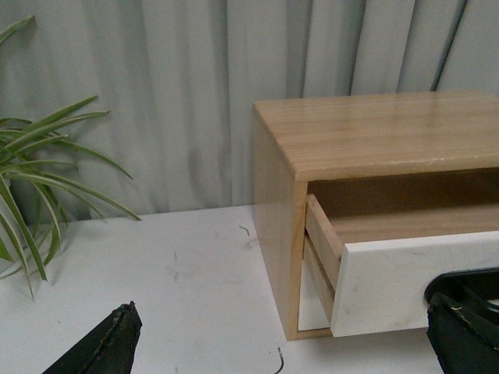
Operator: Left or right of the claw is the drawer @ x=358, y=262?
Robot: Right
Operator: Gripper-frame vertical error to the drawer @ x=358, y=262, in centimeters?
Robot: 6.0 centimeters down
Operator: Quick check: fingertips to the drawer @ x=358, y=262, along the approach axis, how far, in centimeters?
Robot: 9.8 centimeters
